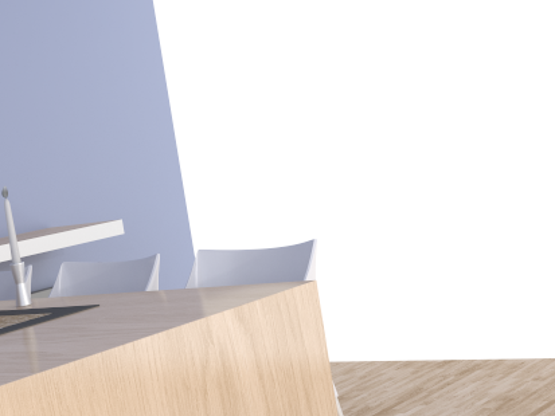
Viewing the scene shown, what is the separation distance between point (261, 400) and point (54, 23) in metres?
3.14

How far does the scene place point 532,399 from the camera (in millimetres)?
4286

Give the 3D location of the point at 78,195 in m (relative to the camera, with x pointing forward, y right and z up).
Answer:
(5.48, -0.90, 0.06)

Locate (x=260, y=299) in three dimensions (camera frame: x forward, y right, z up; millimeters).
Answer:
(2783, -39, -213)

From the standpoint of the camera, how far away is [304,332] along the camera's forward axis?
290 centimetres

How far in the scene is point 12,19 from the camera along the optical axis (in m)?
5.27

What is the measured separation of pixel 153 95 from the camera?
590 centimetres

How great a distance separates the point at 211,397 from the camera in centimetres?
263

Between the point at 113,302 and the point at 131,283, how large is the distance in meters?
0.57

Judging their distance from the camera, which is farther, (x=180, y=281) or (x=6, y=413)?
(x=180, y=281)

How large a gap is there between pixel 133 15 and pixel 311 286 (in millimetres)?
3219

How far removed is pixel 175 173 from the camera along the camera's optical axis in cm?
598

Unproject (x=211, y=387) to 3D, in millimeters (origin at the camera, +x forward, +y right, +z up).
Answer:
(2633, -142, -391)

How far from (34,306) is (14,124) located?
1985mm

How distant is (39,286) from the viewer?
17.3ft

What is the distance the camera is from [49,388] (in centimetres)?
229

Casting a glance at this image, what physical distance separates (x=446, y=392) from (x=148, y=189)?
194 centimetres

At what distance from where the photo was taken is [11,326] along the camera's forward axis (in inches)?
118

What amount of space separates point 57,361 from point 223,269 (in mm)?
1155
